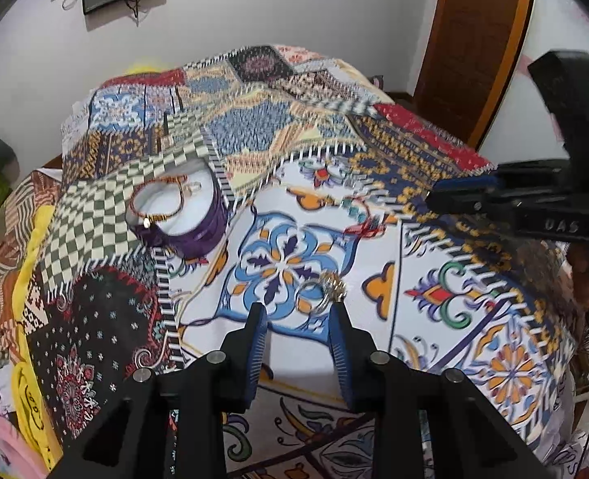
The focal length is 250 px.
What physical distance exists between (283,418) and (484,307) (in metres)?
0.121

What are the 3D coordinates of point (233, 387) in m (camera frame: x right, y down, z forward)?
(-0.019, 0.047, 0.068)

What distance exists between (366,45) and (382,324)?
1929mm

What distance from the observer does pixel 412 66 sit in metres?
1.615

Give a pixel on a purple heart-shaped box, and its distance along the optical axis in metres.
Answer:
(180, 221), 0.197 metres

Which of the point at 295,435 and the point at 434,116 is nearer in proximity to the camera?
the point at 295,435

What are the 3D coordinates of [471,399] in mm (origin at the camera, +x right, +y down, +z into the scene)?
(52, 47, 49)

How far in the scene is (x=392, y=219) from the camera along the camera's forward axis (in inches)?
7.16

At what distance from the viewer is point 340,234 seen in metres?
0.175

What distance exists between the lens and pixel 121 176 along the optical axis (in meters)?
0.267

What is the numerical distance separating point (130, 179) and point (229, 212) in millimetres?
155

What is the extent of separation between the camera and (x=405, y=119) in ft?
1.102

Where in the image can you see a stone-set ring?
(327, 292)

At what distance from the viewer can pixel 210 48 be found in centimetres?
99.8

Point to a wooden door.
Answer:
(470,45)

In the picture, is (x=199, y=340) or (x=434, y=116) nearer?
(x=199, y=340)

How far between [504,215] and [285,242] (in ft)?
0.460

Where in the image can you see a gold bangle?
(158, 202)

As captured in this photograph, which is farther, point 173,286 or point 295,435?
point 173,286

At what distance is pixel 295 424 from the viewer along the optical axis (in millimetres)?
91

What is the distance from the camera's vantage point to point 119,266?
7.99 inches
